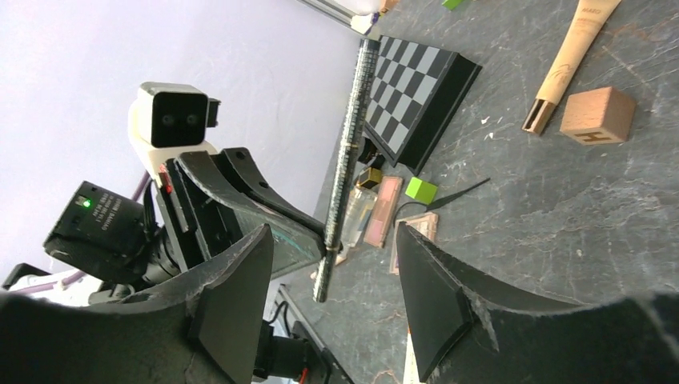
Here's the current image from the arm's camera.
**Question:** How far from the tips of my gripper is the pink palette @ (x=383, y=212)? A rough figure will do.
**Answer:** 370 mm.

**Question:** How close are the fingertips to the pencil @ (x=350, y=136), distance-wise? A rough figure will do.
**Answer:** 48 mm.

**Question:** How far off are the gripper fingertips from the beige tube @ (x=568, y=56)? A rough figure will do.
**Answer:** 274 mm.

